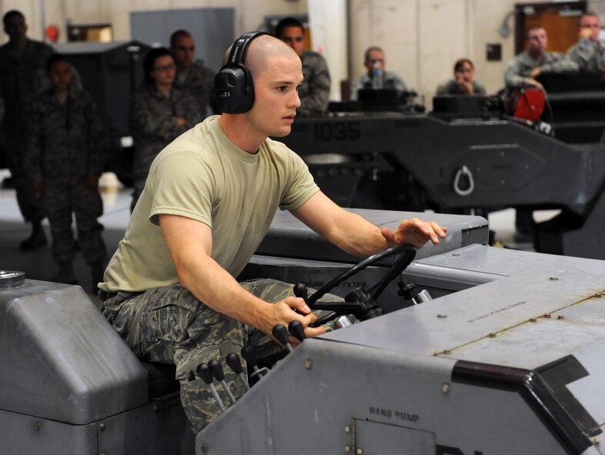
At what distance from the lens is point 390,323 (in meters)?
2.32

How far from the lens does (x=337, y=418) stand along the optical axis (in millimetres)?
2178

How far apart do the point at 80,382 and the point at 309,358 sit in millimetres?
774

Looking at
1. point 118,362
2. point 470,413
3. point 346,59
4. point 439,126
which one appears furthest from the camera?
point 346,59

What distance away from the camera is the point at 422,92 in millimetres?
15672

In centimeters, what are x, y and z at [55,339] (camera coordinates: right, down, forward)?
(-66, 30, 272)

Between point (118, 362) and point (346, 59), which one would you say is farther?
point (346, 59)

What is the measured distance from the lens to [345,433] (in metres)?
2.17

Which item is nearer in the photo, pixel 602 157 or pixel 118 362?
pixel 118 362

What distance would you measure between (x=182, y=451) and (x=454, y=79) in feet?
28.2

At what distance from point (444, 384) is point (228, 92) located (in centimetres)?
117

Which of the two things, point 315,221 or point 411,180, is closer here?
point 315,221

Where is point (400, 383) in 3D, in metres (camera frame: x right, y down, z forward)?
(0.20, 0.32, 2.07)

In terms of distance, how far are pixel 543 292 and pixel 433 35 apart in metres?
13.2

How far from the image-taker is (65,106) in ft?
24.4

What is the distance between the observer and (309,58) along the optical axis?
24.1 feet

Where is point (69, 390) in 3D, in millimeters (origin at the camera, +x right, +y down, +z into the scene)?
(-608, 426, 2658)

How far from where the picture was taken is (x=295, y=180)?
125 inches

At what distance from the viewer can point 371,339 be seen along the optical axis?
2.20 meters

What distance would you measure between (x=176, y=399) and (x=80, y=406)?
0.34 m

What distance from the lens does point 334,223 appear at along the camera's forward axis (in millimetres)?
3230

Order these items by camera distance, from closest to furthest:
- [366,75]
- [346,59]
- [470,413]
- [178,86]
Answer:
[470,413]
[178,86]
[366,75]
[346,59]

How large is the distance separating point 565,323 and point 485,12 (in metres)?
13.3
